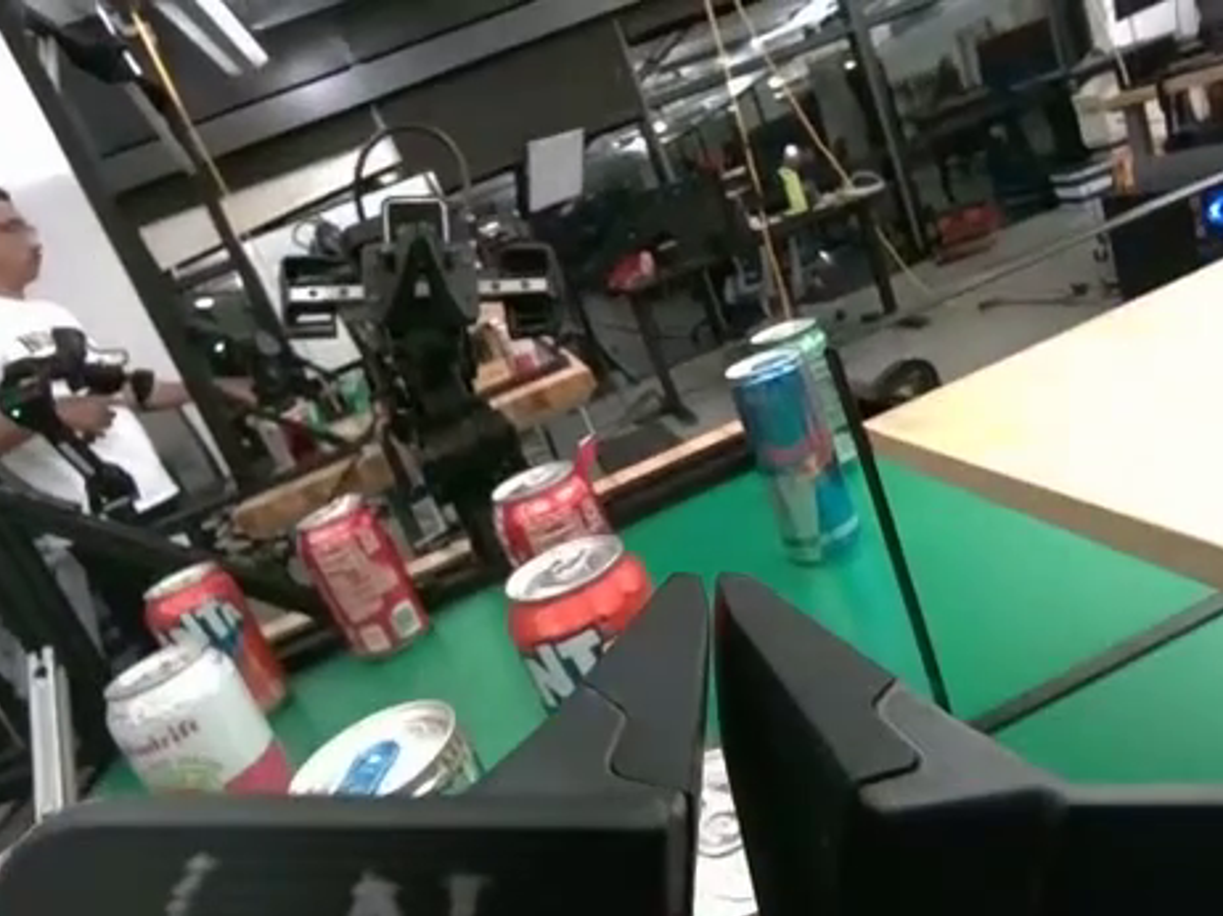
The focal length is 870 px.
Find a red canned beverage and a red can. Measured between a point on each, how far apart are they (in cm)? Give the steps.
Red canned beverage: pixel (549, 514), depth ≈ 50.8 cm
Red can: pixel (348, 551), depth ≈ 65.6 cm
Gap in the image plane ≈ 17.3 cm
Depth gap = 65.6 − 50.8 = 14.8 cm
Total distance = √(gap in the image plane² + depth gap²) = √(17.3² + 14.8²) = 22.8 cm
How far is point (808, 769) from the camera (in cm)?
6.8
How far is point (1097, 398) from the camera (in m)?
0.27
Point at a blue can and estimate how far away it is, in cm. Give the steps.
Location: (771, 385)
Edge pixels: (761, 466), (831, 442)
Size in pixels = √((831 − 761)² + (466 − 442)²) = 74 px
Real size ≈ 4.7 cm
Distance = focal length × real size / size in pixels = 870 × 4.7 / 74 = 55.3 cm
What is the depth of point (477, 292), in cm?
60.2
